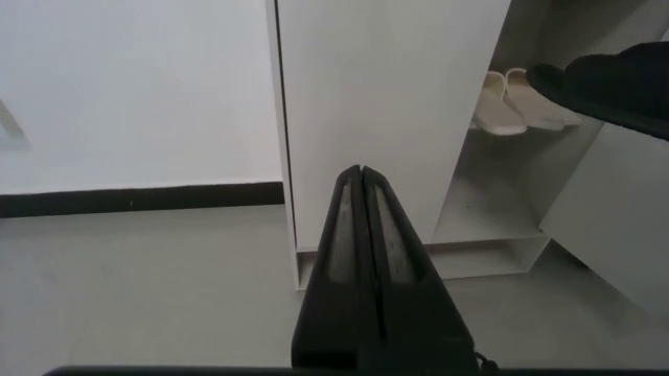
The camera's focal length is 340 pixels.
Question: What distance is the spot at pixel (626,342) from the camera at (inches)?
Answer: 25.1 in.

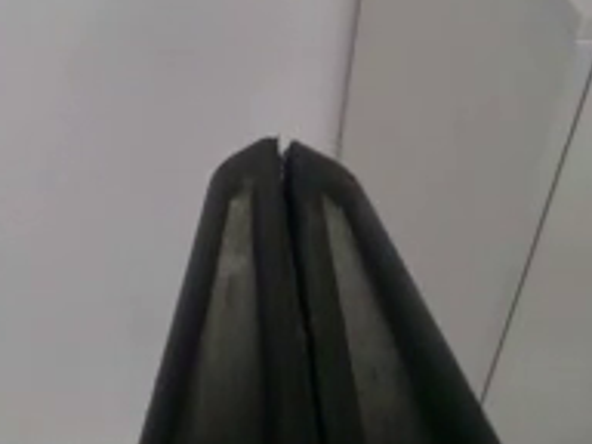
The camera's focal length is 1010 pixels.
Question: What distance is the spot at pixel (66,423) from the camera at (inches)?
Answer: 34.5 in.

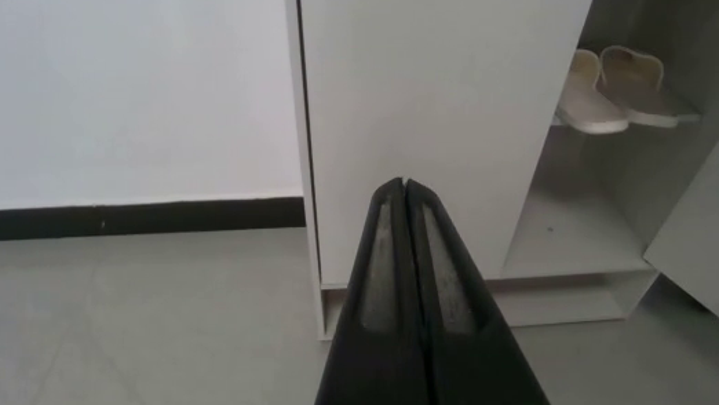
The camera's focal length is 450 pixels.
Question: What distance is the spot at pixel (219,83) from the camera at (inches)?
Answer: 25.8 in.

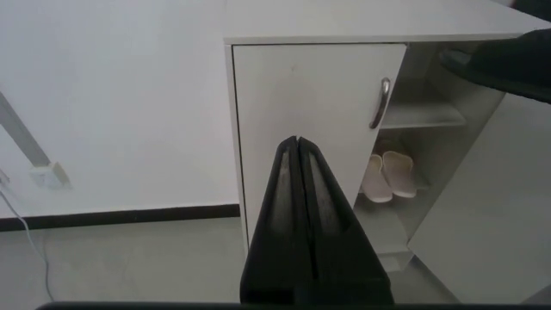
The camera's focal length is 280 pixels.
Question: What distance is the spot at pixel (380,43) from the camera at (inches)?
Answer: 14.6 in.

